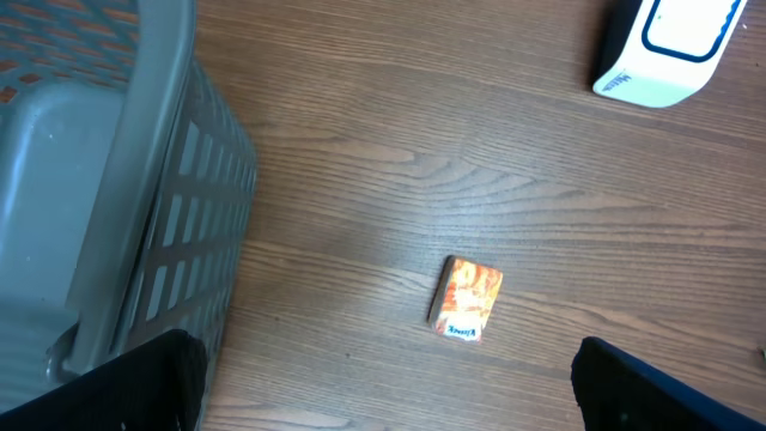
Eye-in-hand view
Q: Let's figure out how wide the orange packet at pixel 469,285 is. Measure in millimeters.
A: The orange packet at pixel 469,285: about 54 millimeters.
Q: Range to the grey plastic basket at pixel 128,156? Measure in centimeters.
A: 11.6 centimeters or so.
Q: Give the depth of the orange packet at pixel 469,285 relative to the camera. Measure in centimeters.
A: I'd say 37.8 centimeters.
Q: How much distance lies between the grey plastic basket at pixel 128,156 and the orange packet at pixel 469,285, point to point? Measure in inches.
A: ~12.5 inches
